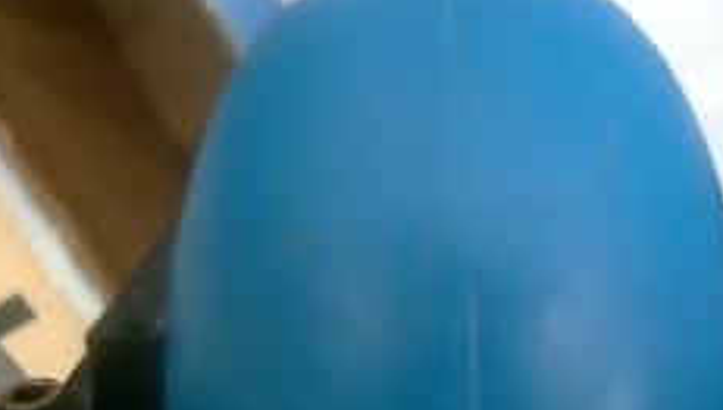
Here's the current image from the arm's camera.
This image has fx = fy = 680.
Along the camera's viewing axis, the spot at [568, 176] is 65 mm out.
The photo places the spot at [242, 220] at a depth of 68 mm.
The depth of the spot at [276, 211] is 67 mm.
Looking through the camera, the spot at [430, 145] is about 65 mm away.
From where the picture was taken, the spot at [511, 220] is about 63 mm away.
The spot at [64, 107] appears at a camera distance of 297 mm.
